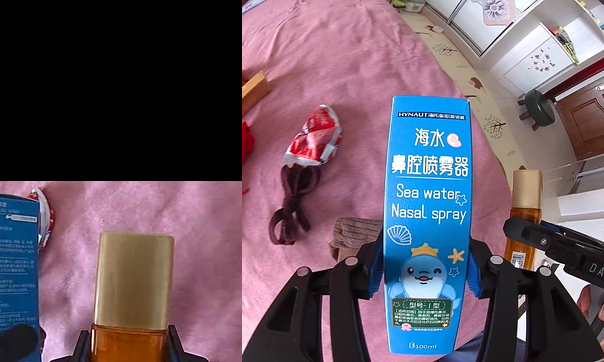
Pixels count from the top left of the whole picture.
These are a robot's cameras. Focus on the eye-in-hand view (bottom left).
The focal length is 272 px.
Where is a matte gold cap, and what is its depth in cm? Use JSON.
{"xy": [135, 280], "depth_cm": 9.7}
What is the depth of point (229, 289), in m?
0.20
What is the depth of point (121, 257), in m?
0.10
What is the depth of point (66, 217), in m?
0.30
